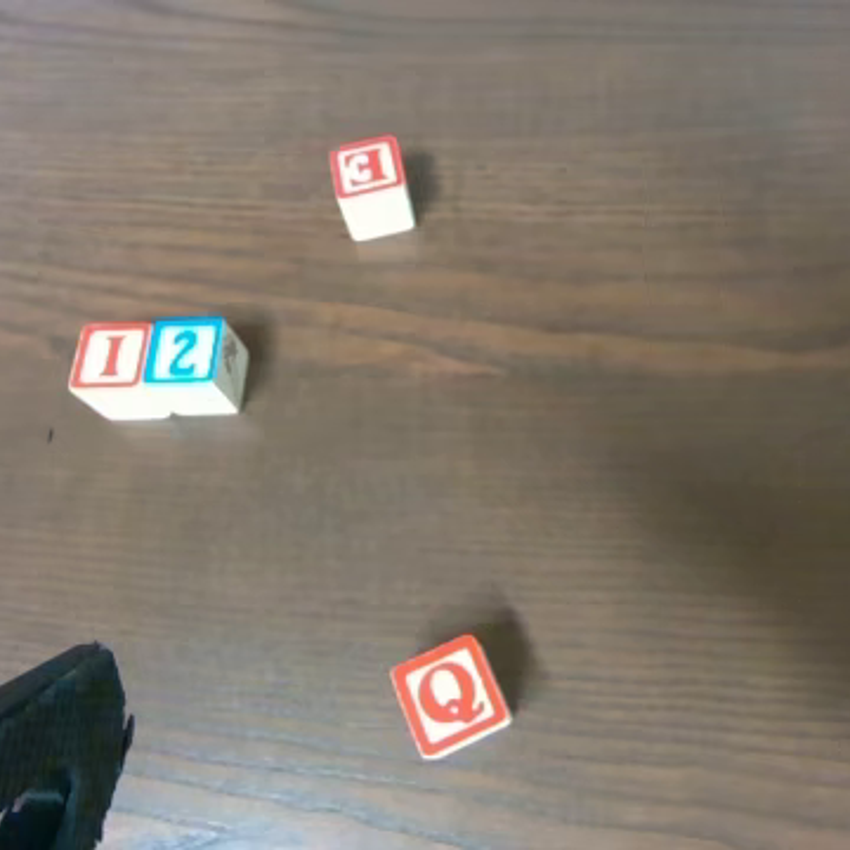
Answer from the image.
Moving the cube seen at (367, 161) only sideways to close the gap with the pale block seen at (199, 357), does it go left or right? left
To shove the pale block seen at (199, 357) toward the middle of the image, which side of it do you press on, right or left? left
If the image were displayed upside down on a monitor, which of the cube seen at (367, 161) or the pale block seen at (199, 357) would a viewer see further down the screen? the cube
